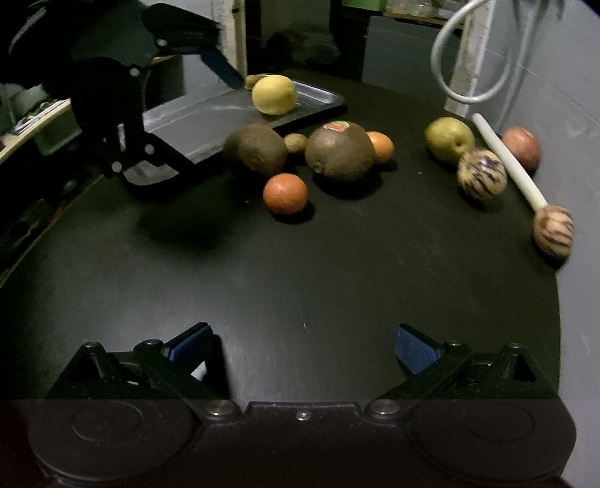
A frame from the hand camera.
Between the tray @ (210, 113) and the round black table @ (300, 270), the nearer to the camera turns out to be the round black table.
The point at (237, 60) lies at roughly 765 mm from the camera.
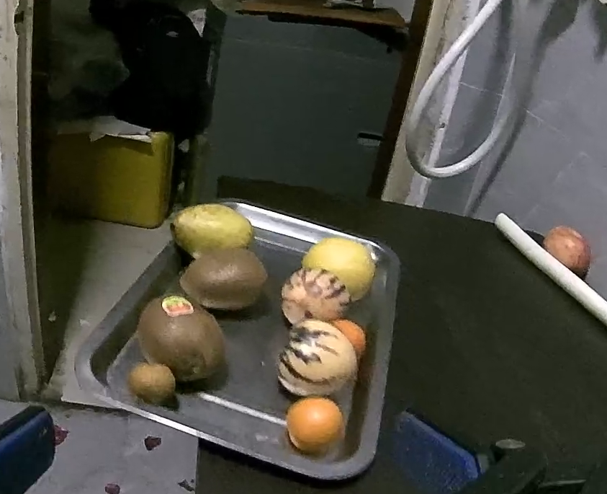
Between the yellow box @ (113, 176) and the mango @ (212, 228), the nearer to the camera turns out to be the mango.
The dark table @ (495, 360) lies at roughly 454 mm from the camera.
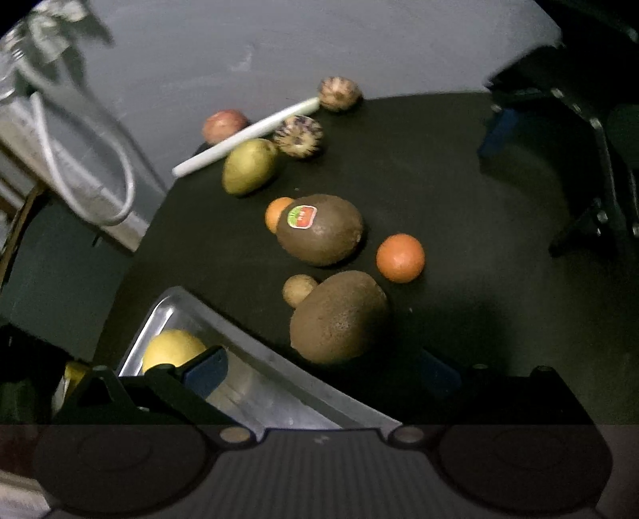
Between the apple @ (224, 125) and the lemon @ (172, 353), the nearer to the camera turns out to be the lemon.
The small brown fruit @ (298, 288) lies at roughly 212 mm from the camera.
